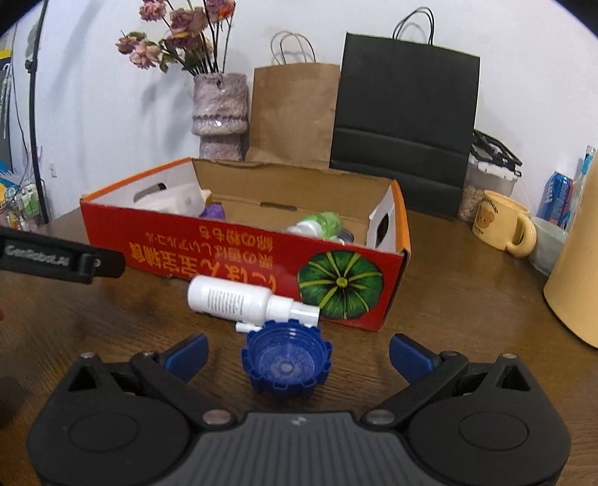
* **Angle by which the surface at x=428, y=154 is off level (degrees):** 88
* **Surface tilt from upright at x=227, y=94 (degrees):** 0
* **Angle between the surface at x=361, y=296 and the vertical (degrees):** 2
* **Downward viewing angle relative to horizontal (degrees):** 26
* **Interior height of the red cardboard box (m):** 0.069
